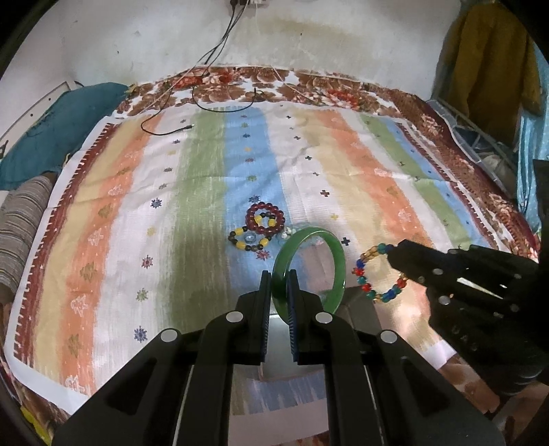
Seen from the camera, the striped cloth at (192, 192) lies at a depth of 38 cm.
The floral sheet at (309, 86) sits 77 cm from the camera.
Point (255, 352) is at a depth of 6 cm.
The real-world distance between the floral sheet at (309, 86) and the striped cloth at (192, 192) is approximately 73 cm.
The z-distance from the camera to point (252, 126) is 55 cm.
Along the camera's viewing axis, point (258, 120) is 58 cm out.
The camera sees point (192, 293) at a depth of 26 cm.
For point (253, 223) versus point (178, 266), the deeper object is point (253, 223).
